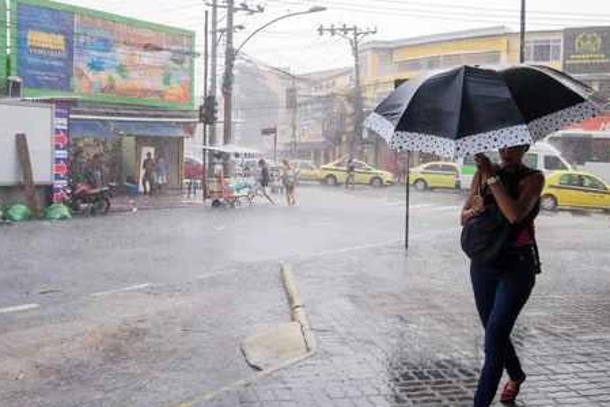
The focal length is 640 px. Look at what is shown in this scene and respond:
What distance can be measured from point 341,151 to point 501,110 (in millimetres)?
53907

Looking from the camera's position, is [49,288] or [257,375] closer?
[257,375]

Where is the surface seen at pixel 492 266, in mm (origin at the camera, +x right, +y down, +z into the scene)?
(1118, 379, 3863)

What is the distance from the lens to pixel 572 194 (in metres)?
24.5

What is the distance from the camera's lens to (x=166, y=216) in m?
19.3

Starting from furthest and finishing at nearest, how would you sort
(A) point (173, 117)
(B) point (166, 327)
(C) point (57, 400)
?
(A) point (173, 117), (B) point (166, 327), (C) point (57, 400)

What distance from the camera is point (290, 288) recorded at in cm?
844

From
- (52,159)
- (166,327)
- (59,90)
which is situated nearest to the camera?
(166,327)

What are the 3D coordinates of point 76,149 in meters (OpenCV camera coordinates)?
(-9.35, -2.20, 25.69)

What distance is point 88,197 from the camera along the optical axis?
19.2 m

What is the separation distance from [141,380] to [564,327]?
162 inches

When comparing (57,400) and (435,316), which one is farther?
(435,316)

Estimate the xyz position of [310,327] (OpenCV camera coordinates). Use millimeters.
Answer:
(52, 1241, 6341)

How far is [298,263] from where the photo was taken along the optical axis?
10.6 metres

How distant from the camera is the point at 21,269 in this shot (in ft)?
32.3

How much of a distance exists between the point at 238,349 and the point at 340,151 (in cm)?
5313

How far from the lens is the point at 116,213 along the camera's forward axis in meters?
20.2

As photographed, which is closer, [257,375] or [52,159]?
[257,375]

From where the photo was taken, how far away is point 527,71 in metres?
4.10

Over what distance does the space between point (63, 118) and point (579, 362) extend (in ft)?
57.9

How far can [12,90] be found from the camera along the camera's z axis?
21822 mm

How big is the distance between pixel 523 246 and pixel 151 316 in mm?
4662

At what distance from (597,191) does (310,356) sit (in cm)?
2183
